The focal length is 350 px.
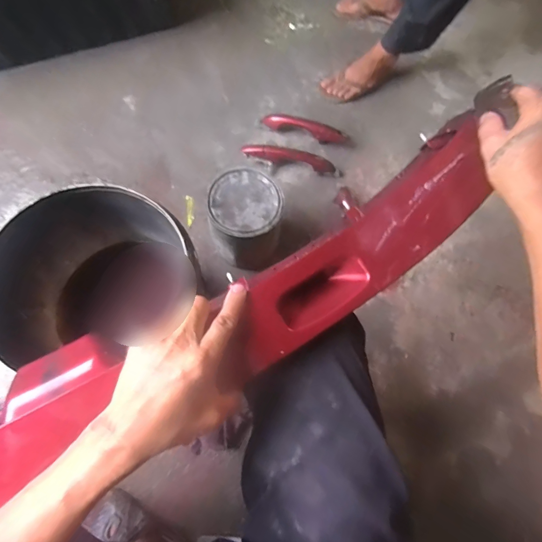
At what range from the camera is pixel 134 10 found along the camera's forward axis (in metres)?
1.087

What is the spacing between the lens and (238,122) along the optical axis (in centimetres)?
102.8

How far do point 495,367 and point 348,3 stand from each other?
122.5 cm

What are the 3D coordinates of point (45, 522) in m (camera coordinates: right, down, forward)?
(-0.167, 0.186, 0.262)

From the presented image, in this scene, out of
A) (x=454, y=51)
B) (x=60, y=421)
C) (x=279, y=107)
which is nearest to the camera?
(x=60, y=421)

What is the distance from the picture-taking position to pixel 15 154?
0.967 metres

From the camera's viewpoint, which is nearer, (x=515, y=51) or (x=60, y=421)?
(x=60, y=421)

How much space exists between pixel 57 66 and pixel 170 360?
118.3 centimetres

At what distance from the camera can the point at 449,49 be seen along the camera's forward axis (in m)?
1.204

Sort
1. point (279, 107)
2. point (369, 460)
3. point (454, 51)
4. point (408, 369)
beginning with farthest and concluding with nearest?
point (454, 51)
point (279, 107)
point (408, 369)
point (369, 460)

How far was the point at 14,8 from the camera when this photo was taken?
957mm

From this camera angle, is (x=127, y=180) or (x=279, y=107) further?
(x=279, y=107)

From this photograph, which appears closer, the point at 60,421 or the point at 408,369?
the point at 60,421

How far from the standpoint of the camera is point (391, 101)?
1092 mm

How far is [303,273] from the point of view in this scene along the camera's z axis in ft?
1.201

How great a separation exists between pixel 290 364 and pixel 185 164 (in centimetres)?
74.6

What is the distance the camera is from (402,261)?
38.0 centimetres

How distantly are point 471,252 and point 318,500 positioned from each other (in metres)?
0.738

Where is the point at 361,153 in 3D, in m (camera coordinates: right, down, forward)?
(0.260, -0.335, 1.012)

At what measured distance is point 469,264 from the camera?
0.874m

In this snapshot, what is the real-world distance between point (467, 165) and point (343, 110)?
73.5 cm

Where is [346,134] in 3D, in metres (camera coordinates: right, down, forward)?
(0.220, -0.395, 1.024)

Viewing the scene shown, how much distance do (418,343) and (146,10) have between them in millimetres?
1251
